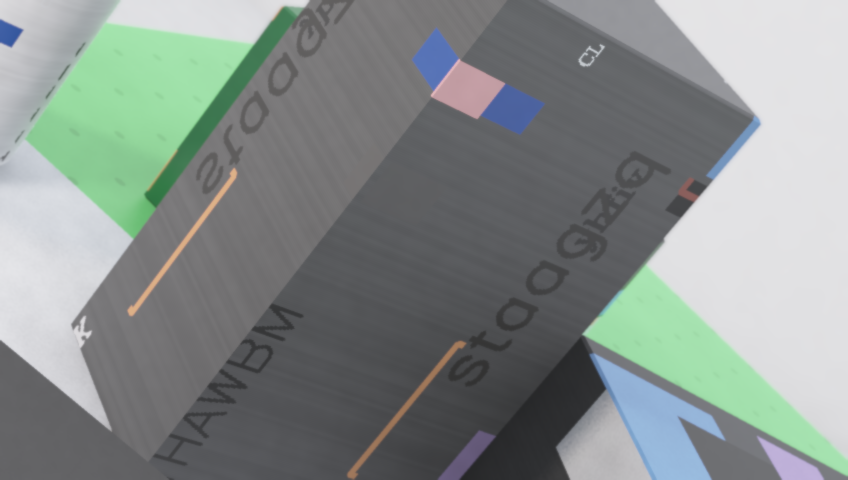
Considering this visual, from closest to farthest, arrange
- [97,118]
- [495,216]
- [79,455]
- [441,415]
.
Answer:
[79,455] → [495,216] → [441,415] → [97,118]

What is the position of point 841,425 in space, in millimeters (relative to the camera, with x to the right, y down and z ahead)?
(835, 371, 3932)

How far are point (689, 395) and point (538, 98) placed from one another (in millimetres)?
117

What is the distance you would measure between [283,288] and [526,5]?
0.287ft

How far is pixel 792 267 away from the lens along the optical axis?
3842mm

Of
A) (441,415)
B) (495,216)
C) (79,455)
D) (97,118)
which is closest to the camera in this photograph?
(79,455)

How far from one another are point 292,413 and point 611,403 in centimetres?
8.0

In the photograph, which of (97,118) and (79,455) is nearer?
(79,455)

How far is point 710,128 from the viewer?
479mm

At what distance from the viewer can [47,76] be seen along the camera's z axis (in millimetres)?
538

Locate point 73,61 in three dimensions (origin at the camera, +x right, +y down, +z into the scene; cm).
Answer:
(-9.7, -5.0, 54.5)

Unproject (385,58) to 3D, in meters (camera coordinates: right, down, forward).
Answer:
(-0.009, -0.042, 0.456)

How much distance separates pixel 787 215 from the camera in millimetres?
3810

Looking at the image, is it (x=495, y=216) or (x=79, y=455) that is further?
(x=495, y=216)

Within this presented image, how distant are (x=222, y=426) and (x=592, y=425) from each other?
93mm

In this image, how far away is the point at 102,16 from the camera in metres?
0.54

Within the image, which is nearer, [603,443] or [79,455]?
[79,455]

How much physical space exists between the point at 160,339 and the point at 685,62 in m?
0.15

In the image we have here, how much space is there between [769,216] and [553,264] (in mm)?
3389

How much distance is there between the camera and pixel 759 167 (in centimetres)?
378.7

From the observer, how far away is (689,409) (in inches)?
20.51

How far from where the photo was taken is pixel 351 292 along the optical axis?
46.7 cm

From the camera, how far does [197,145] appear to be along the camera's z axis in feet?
2.00
